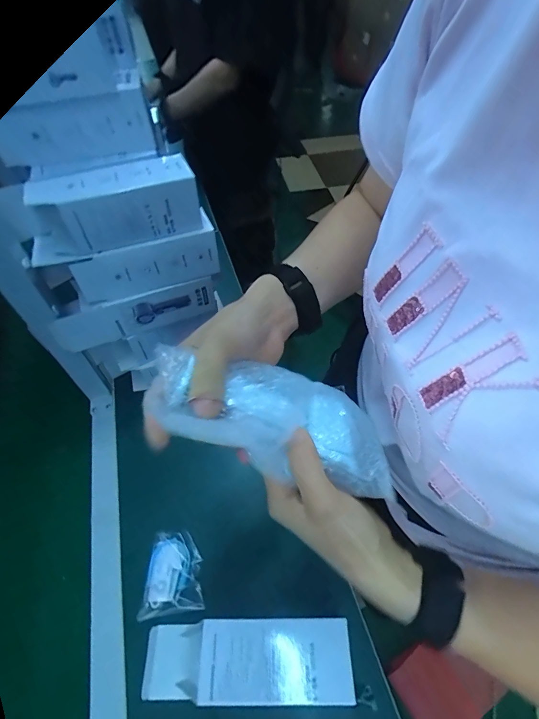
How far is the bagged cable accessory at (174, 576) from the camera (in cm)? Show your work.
Edges: (170, 531), (170, 615)
Real size ≈ 11.3 cm
Size in the image = 615 - 531 = 84 px
Focal length ≈ 360 px
Distance from the camera = focal length * real size / size in the image = 360 * 11.3 / 84 = 48.4 cm
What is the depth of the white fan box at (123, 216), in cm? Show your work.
Edges: (35, 223), (197, 192)
Real size ≈ 20.8 cm
Size in the image = sqrt((197 - 35)^2 + (223 - 192)^2) = 165 px
Distance from the camera = focal length * real size / size in the image = 360 * 20.8 / 165 = 45.4 cm
